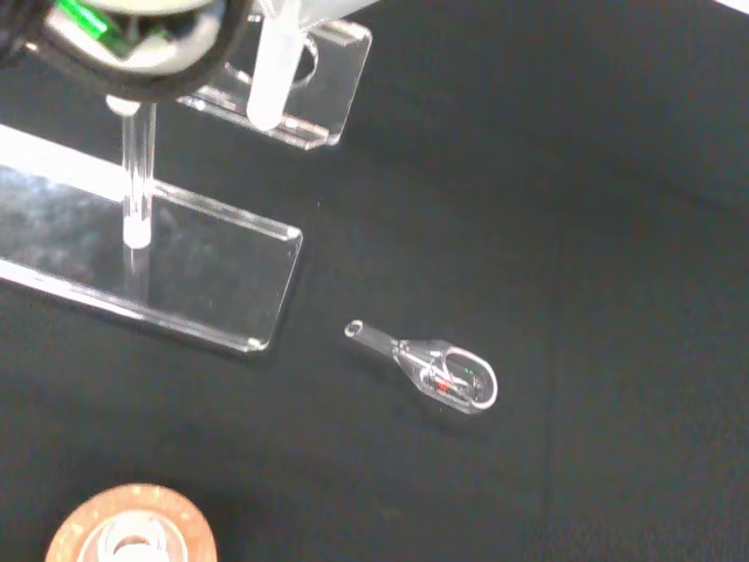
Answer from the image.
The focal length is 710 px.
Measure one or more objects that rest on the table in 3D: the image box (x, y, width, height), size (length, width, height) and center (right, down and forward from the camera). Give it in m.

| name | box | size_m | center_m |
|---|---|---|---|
| clear glass scoop | [344, 320, 153, 94] | [0.105, 0.032, 0.022] | [0.031, 0.054, 0.468] |

